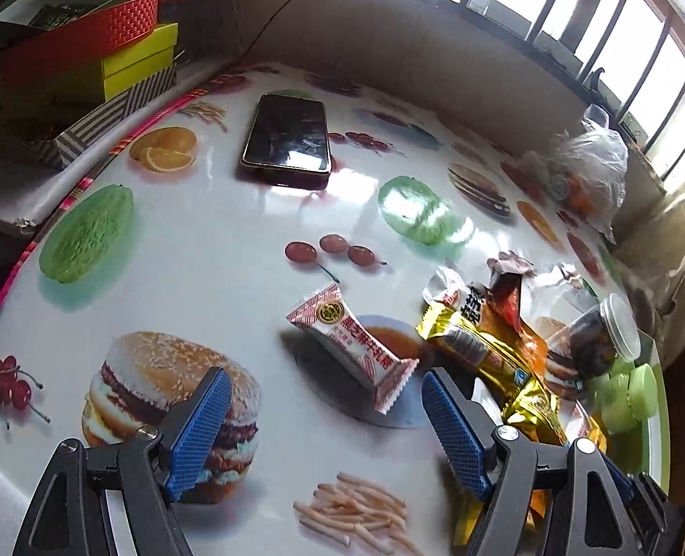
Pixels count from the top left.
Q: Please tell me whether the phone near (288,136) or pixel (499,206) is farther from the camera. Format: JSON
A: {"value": "pixel (499,206)"}
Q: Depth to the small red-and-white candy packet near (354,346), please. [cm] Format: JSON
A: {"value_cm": 14.8}
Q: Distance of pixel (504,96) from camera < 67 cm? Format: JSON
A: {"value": true}
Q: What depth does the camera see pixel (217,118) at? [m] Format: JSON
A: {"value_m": 0.266}
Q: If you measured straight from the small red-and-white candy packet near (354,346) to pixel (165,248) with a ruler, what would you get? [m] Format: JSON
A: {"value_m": 0.131}
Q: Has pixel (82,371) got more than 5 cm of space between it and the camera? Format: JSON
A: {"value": true}
